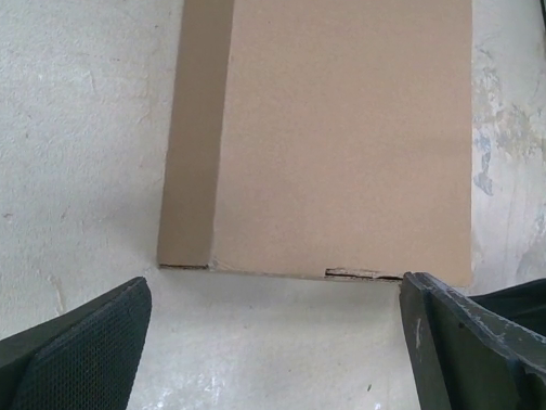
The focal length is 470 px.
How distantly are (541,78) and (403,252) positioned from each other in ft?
1.275

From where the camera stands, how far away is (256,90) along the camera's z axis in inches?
8.26

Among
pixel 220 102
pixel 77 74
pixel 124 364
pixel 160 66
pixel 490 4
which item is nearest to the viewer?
pixel 124 364

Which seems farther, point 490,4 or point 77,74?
point 490,4

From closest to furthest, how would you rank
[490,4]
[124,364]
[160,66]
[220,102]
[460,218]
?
1. [124,364]
2. [220,102]
3. [160,66]
4. [460,218]
5. [490,4]

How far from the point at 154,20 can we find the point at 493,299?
0.276 metres

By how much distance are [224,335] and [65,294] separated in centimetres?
8.5

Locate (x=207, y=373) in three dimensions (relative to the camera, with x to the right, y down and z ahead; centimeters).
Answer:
(-3.4, 8.9, 25.0)

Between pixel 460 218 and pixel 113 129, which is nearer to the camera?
pixel 113 129

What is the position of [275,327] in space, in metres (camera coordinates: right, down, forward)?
(0.002, 0.072, 0.277)

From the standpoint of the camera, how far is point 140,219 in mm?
238

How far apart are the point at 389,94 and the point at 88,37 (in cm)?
15.9

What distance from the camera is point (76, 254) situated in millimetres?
219

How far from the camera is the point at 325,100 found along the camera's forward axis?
0.231m

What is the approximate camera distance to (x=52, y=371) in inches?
3.67

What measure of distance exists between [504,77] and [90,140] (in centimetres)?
41.3

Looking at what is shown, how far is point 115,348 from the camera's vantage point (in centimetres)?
12.3

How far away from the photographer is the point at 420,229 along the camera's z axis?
0.263 metres

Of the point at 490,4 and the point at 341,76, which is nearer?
the point at 341,76

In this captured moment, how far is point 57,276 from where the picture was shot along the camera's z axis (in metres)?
0.214

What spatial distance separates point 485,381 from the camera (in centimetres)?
9.1

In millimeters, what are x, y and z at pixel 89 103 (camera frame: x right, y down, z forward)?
(-88, -49, 229)

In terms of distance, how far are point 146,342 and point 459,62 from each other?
0.257 m
